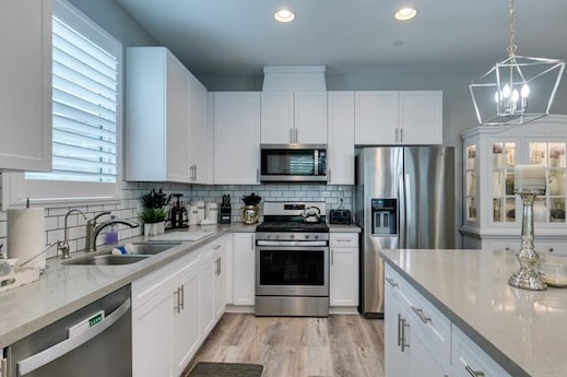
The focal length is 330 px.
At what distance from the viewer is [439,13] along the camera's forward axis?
254 cm

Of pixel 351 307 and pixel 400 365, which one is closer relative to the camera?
pixel 400 365

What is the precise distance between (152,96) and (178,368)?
6.49ft

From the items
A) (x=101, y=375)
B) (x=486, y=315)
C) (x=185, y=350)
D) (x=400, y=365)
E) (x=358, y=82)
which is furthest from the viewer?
(x=358, y=82)

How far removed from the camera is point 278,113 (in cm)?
368

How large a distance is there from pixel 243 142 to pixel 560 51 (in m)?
3.44

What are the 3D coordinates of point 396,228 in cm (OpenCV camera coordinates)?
(116, 41, 326)

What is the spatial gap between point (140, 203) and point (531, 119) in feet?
9.32

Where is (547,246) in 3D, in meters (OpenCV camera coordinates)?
(2.80, 0.61, 3.29)

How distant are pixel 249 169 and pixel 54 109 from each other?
2076 millimetres

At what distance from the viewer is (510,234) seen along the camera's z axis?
3.28 m

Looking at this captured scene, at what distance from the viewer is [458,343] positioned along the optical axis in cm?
103

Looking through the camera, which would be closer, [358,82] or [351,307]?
[351,307]

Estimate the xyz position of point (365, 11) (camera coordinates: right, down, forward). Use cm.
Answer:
(65, -139, 254)

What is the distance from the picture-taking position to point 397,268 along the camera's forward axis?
166 centimetres

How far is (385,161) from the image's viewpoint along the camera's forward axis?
129 inches

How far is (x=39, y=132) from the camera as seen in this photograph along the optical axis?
143 centimetres

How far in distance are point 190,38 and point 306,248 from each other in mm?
2309

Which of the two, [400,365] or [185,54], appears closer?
[400,365]

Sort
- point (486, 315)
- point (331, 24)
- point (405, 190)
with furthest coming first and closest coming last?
point (405, 190), point (331, 24), point (486, 315)

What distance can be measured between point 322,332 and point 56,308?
2359mm

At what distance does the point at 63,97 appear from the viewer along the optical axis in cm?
196

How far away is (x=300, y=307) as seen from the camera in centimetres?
331
